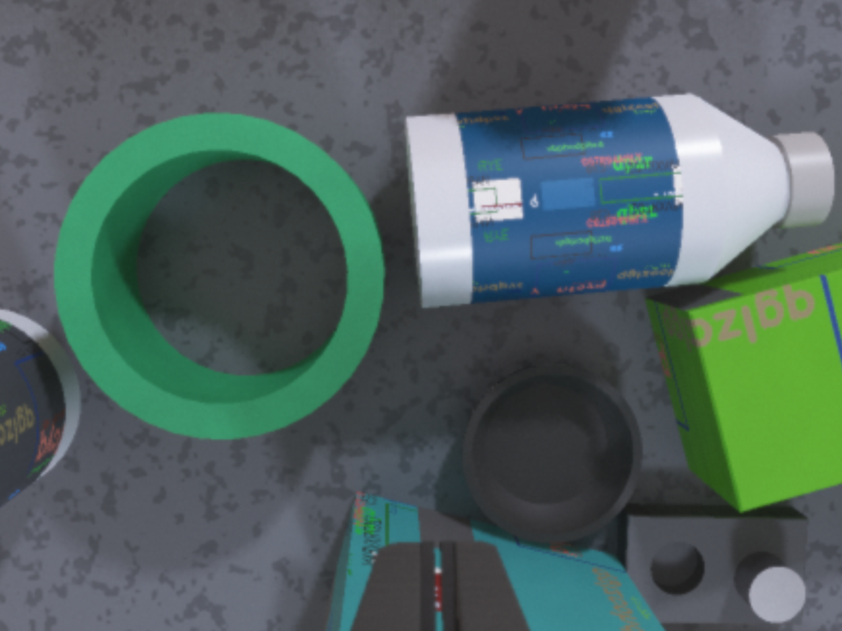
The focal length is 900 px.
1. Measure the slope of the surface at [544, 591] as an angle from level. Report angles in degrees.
90
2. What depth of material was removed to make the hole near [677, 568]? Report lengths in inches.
0.3
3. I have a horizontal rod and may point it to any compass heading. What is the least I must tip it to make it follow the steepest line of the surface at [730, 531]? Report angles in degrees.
0
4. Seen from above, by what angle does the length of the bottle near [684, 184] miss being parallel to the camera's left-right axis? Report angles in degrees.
5
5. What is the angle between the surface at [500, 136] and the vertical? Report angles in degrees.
47
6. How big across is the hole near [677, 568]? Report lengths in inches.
0.8
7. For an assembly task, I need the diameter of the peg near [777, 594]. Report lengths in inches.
0.8
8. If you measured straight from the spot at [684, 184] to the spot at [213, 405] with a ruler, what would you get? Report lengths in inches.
6.0
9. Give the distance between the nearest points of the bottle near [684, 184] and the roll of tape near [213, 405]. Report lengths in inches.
0.4
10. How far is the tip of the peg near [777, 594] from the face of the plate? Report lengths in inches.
0.5
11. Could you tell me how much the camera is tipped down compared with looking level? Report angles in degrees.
83
